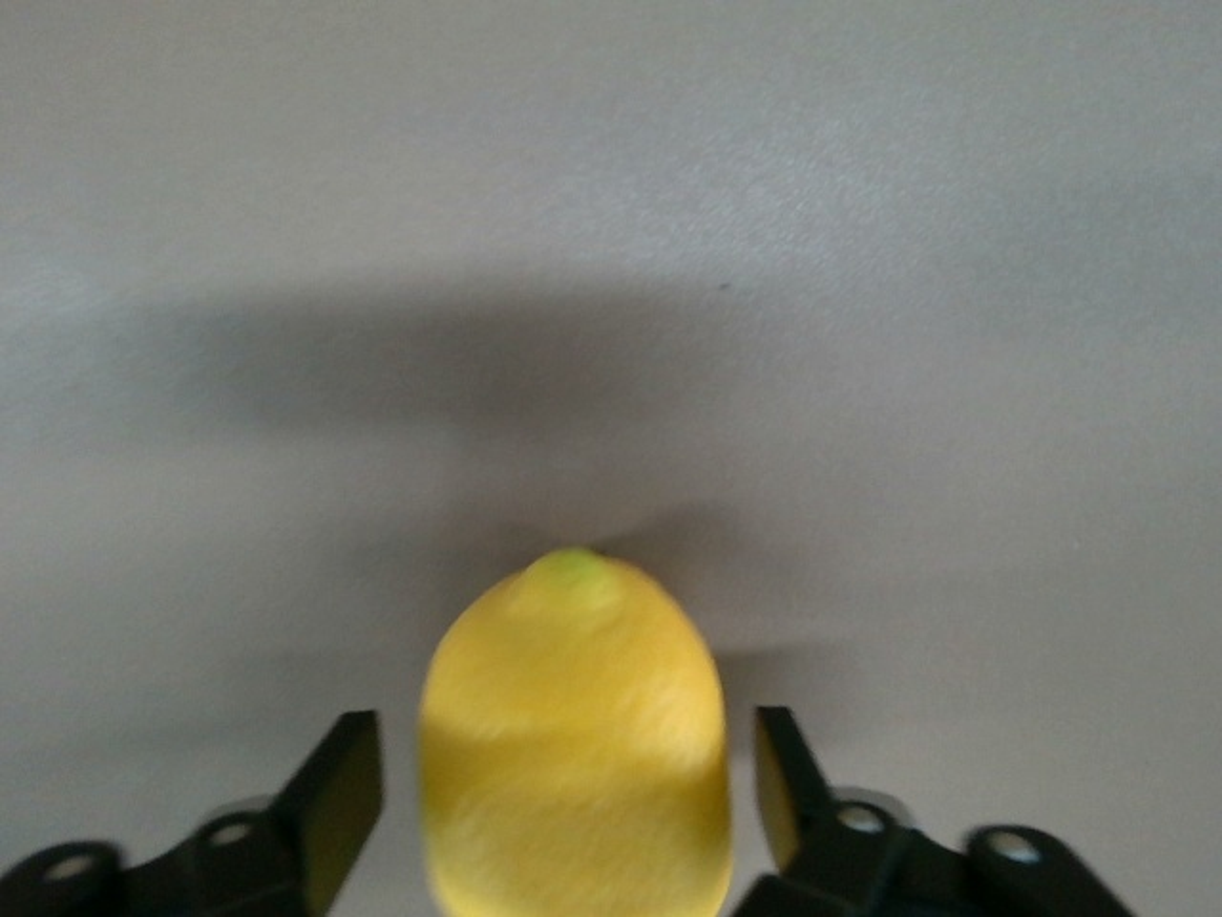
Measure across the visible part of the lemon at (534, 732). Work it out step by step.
True size ≈ 5.4 cm
Endpoints: (421, 732), (724, 732)
Size in the image = 724 - 421 = 303 px
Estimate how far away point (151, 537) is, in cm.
15.6
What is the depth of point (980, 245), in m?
0.146
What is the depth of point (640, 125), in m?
0.140
